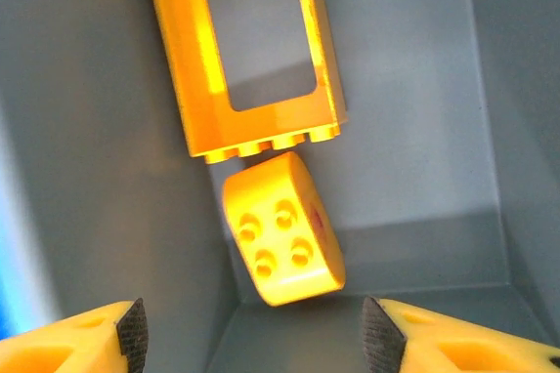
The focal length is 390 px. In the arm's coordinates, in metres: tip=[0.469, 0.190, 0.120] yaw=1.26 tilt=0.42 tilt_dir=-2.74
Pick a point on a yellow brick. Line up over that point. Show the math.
Yellow brick: at (278, 221)
Spot straight below the gripper: (297, 240)
Offset right in the image ≈ -0.008 m
Offset up in the image ≈ 0.008 m
Image right, in the arm's axes = (cos(yaw), sin(yaw)) = (cos(1.26), sin(1.26)) = (0.306, 0.952)
Image up, in the arm's axes = (-sin(yaw), cos(yaw)) = (-0.952, 0.306)
Move = offset right * image right + offset up * image up = -0.008 * (0.306, 0.952) + 0.008 * (-0.952, 0.306) = (-0.010, -0.005) m
Goal = tip + move = (0.469, 0.190) + (-0.010, -0.005) = (0.459, 0.185) m
Length of the move = sqrt((-0.010)^2 + (-0.005)^2) = 0.011 m
Lined up to begin with (within 0.02 m)? 0.011 < 0.02, so yes
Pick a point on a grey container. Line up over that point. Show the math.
Grey container: at (439, 180)
Spot straight below the gripper: (297, 240)
Offset right in the image ≈ 0.057 m
Offset up in the image ≈ 0.022 m
Image right, in the arm's axes = (cos(yaw), sin(yaw)) = (cos(1.26), sin(1.26)) = (0.306, 0.952)
Image up, in the arm's axes = (-sin(yaw), cos(yaw)) = (-0.952, 0.306)
Move = offset right * image right + offset up * image up = 0.057 * (0.306, 0.952) + 0.022 * (-0.952, 0.306) = (-0.004, 0.061) m
Goal = tip + move = (0.469, 0.190) + (-0.004, 0.061) = (0.465, 0.251) m
Length of the move = sqrt((-0.004)^2 + 0.061^2) = 0.061 m
Lined up to begin with (within 0.02 m)? 0.061 >= 0.02, so no
